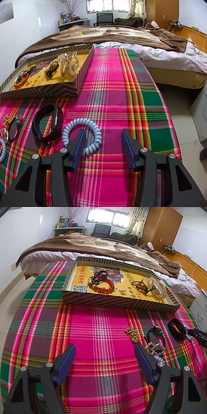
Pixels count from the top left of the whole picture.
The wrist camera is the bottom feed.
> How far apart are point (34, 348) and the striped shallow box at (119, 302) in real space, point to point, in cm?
roughly 18.4 cm
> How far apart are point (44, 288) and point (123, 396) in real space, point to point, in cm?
roughly 28.7 cm
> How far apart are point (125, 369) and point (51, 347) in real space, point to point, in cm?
roughly 12.2 cm
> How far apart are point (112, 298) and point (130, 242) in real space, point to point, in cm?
roughly 253.0 cm
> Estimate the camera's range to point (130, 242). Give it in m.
1.963 m.
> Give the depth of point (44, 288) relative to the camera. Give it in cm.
Point (44, 288) sits about 21.9 cm away.
